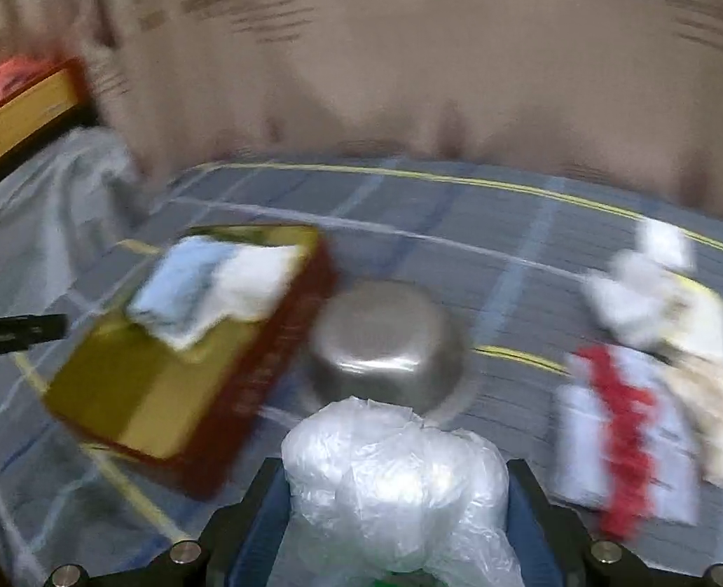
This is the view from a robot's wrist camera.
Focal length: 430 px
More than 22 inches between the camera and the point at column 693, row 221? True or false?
false
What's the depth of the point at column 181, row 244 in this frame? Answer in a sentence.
The point at column 181, row 244 is at a depth of 16.3 inches.
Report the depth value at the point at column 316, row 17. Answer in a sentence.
The range from the camera to the point at column 316, row 17 is 17.6 inches.
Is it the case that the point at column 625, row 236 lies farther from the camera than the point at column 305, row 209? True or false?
false
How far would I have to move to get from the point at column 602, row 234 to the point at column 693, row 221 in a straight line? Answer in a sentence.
Going straight from the point at column 602, row 234 to the point at column 693, row 221 covers 4.4 inches.
